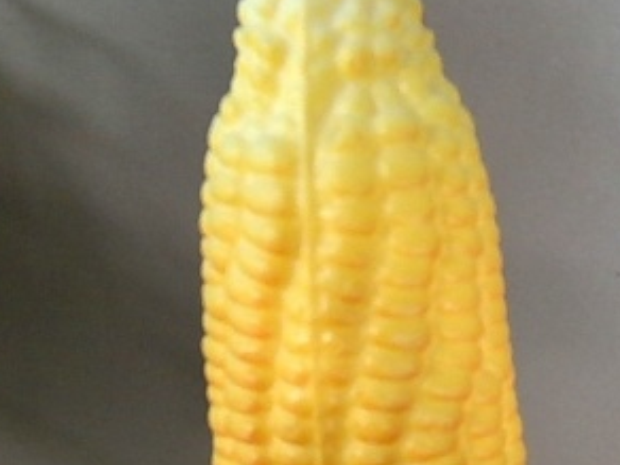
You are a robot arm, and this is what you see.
<question>which is nearer, the spot at pixel (311, 160) or the spot at pixel (563, 315)</question>
<answer>the spot at pixel (311, 160)</answer>
<question>How far away does the cob @ (357, 362) sit from the point where this was shot in millimeters?</question>
<answer>approx. 106mm</answer>
<question>Estimate the distance from the camera to the spot at pixel (584, 449). [millimeters]</question>
<answer>approx. 312mm</answer>
